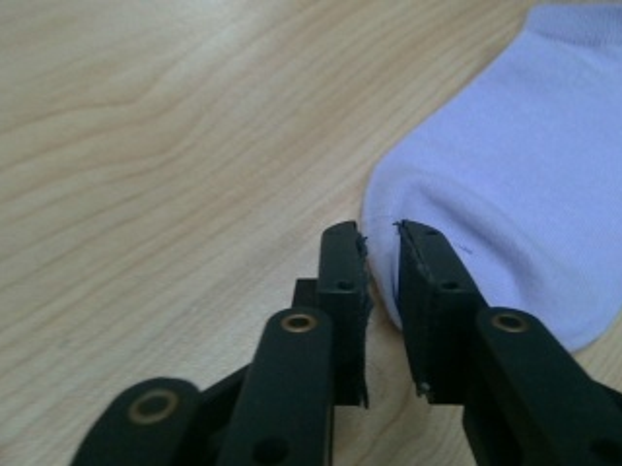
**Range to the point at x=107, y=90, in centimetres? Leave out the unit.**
14.7

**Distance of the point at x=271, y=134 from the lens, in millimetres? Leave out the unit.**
142

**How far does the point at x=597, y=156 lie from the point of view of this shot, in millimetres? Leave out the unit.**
141

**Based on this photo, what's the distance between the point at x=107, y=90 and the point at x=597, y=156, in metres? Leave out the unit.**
0.170

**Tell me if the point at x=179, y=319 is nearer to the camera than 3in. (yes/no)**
No

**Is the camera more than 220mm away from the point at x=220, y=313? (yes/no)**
No

